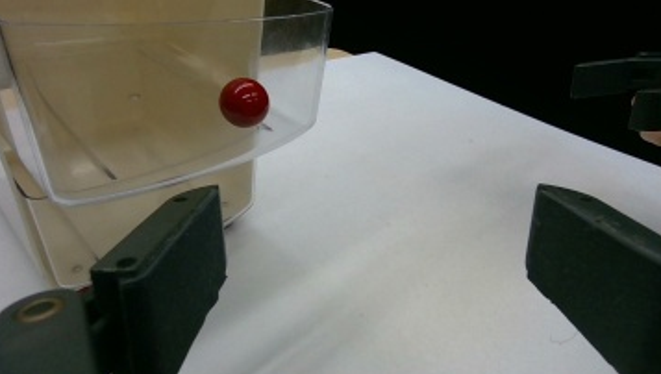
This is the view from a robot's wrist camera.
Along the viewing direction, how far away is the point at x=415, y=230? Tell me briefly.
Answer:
I'd estimate 320 mm.
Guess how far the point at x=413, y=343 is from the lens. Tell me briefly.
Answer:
I'd estimate 235 mm.
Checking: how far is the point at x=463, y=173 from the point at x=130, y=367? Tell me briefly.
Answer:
About 382 mm.
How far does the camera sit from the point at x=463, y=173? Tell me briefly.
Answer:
Approximately 406 mm.
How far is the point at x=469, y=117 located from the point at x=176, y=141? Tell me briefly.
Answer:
467 mm or so.
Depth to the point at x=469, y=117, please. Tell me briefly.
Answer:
Close to 533 mm.
